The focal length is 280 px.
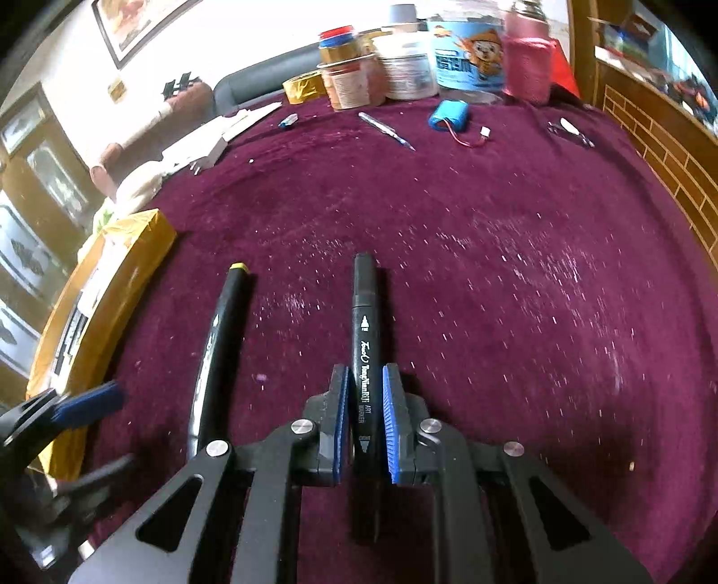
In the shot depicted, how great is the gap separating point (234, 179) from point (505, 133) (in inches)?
12.40

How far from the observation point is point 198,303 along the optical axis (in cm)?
18.8

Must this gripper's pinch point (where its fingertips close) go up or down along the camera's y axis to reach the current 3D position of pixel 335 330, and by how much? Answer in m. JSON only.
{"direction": "up", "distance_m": 0.022}

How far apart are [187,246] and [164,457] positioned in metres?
0.20

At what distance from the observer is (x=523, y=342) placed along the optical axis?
0.12m

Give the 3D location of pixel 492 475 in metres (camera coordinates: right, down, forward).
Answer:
(0.037, 0.048, 0.061)

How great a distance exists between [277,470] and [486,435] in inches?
3.58

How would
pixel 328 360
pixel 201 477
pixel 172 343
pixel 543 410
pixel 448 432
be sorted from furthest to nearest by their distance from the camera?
pixel 172 343 → pixel 328 360 → pixel 543 410 → pixel 448 432 → pixel 201 477

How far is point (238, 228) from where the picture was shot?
227 mm

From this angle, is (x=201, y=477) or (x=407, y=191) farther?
(x=407, y=191)

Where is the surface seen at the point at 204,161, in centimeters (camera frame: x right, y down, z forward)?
(-24.3, -22.2, 33.8)

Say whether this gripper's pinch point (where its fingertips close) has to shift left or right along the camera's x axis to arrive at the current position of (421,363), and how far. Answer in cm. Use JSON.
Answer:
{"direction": "right", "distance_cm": 2.8}

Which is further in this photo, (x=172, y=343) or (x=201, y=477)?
(x=172, y=343)

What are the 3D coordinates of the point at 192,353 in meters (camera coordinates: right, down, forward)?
(-0.116, 0.034, 0.163)

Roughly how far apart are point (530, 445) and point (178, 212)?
415 mm

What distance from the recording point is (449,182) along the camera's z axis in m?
0.20

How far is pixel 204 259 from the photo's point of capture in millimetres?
216

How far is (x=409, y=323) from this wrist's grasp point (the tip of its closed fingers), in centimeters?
3.8

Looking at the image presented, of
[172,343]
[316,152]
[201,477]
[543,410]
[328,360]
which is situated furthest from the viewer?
[316,152]

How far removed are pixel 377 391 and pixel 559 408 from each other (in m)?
0.09

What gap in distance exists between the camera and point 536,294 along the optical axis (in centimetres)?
13.3

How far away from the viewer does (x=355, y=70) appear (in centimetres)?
26.9

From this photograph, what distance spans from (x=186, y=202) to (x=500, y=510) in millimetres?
414

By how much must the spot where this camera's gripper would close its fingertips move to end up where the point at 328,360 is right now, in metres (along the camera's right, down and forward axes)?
(-0.018, -0.007, 0.012)

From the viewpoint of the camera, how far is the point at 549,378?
0.356ft

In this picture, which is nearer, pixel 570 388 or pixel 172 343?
pixel 570 388

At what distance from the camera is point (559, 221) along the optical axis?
15.4 cm
